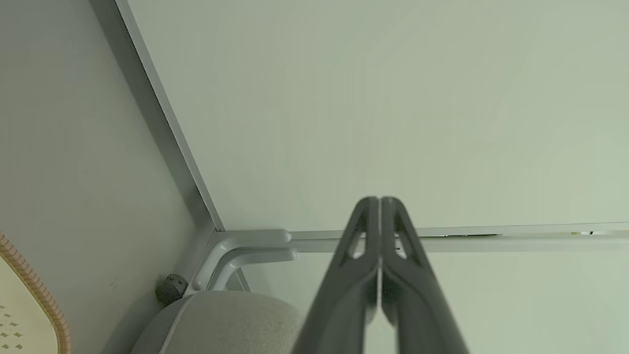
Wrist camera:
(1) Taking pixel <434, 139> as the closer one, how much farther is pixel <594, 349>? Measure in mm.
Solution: Pixel <594, 349> is farther by 329 millimeters.
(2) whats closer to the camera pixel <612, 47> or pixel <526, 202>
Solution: The closer one is pixel <612, 47>.
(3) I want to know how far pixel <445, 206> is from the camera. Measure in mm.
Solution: I'd say 817 millimeters.
